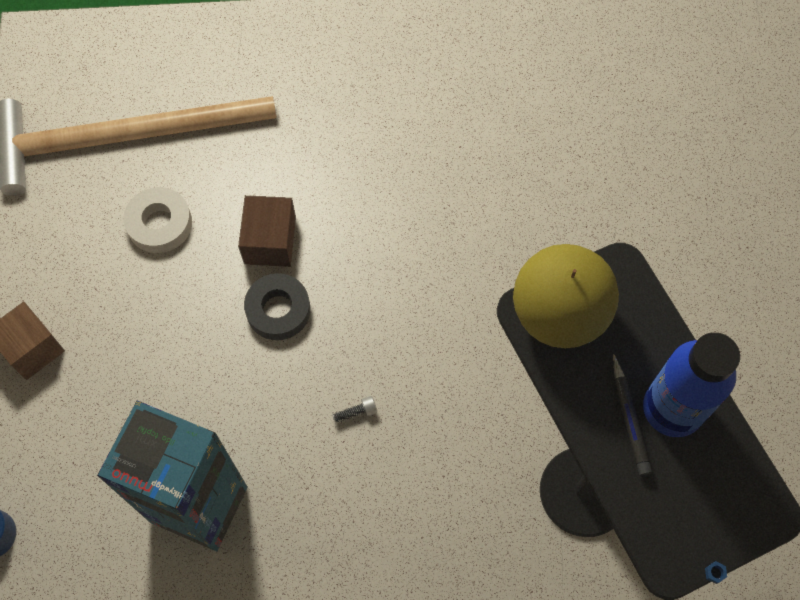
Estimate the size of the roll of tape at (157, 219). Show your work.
Actual span ≈ 7.0 cm
Edges: (128, 234), (187, 205)
Apparent span = √((187 - 128)² + (234 - 205)²) = 66 px
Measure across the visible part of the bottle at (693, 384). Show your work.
Actual span ≈ 4.4 cm
Edges: (665, 364), (720, 403)
Apparent span = √((720 - 665)² + (403 - 364)²) = 67 px
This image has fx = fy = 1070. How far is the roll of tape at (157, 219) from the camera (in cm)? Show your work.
Distance = focal length × actual span / apparent span = 1070 × 7.0 / 66 = 113.5 cm
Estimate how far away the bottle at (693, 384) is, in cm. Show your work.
Distance = focal length × actual span / apparent span = 1070 × 4.4 / 67 = 70.3 cm
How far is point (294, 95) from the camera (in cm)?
123.5
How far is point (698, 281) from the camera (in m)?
1.145
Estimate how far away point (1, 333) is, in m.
1.071
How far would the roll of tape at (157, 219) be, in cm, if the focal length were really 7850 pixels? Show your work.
Distance = focal length × actual span / apparent span = 7850 × 7.0 / 66 = 832.6 cm
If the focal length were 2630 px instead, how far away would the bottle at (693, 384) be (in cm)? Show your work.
Distance = focal length × actual span / apparent span = 2630 × 4.4 / 67 = 172.7 cm
